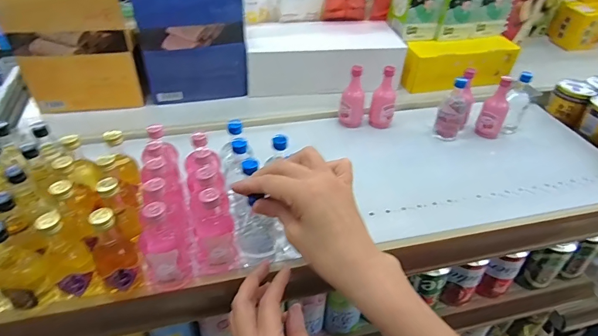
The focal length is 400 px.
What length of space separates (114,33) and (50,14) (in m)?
0.083

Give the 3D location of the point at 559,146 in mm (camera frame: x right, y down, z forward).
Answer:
(417, -34, 636)

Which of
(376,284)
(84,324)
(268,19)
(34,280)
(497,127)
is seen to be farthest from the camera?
(268,19)

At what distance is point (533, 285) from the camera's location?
2.109ft

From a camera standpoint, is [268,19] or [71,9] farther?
[268,19]

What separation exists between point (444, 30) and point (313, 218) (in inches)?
23.05

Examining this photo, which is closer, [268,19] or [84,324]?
[84,324]

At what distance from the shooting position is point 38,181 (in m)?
0.423

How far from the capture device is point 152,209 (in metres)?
0.359

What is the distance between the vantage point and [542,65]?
966 mm

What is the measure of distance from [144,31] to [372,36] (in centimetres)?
40.0

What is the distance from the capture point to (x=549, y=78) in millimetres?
968

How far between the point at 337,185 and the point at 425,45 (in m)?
0.520

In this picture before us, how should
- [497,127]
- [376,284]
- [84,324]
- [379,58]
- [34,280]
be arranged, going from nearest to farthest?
[376,284], [34,280], [84,324], [497,127], [379,58]

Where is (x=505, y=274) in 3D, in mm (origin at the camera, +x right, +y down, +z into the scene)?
(311, 160, 599)

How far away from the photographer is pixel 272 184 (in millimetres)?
343

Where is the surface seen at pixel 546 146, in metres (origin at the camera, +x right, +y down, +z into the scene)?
(0.392, -0.034, 0.631)

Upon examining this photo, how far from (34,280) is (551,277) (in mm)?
702

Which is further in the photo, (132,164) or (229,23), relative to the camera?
(229,23)

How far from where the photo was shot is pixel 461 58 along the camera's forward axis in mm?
713

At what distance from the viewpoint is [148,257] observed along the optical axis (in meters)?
0.376

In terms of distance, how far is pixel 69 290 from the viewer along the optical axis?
37.5 cm

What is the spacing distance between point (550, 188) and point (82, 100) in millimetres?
733
